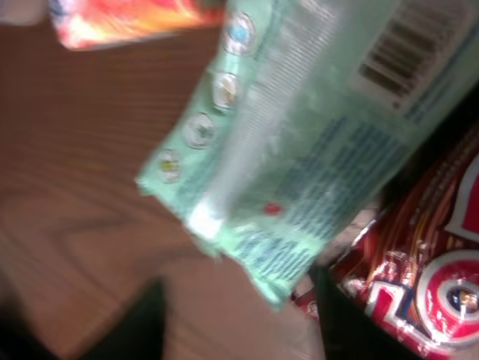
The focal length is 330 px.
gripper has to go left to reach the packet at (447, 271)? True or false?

false

